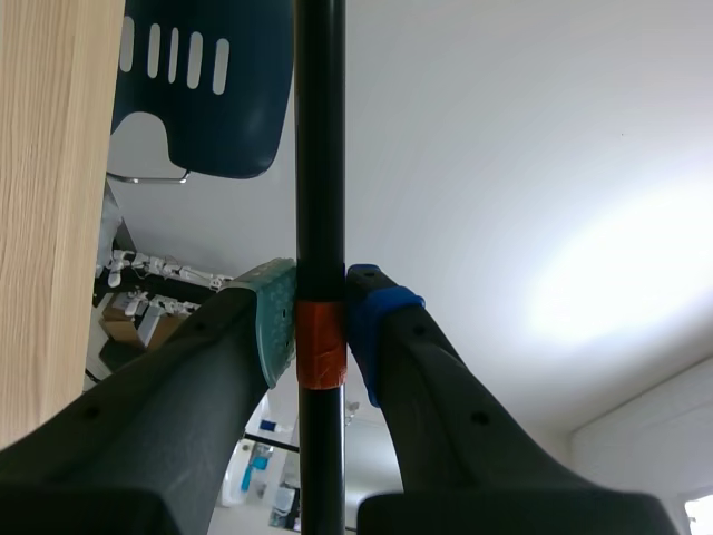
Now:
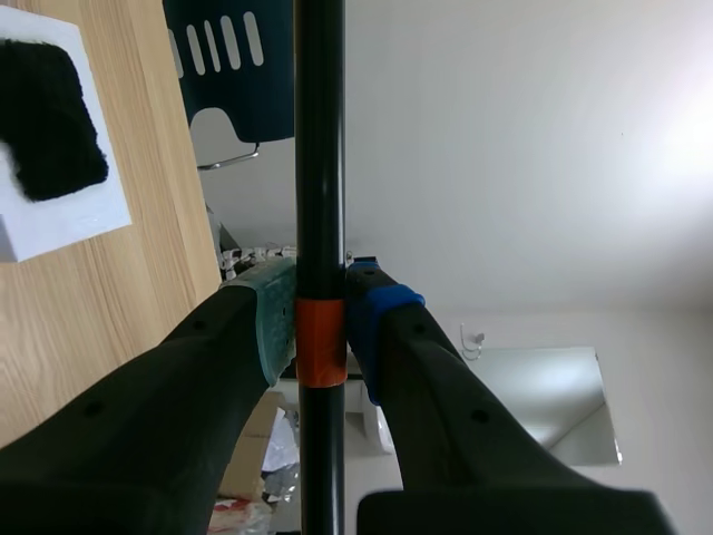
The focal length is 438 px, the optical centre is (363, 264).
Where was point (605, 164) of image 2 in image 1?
[512, 286]
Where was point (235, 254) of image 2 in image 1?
[127, 257]
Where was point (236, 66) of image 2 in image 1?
[193, 85]
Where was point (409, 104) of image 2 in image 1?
[356, 175]
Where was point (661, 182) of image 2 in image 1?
[552, 315]
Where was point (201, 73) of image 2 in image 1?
[151, 75]
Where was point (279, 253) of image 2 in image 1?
[176, 271]
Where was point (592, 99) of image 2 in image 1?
[517, 229]
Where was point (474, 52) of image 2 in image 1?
[430, 153]
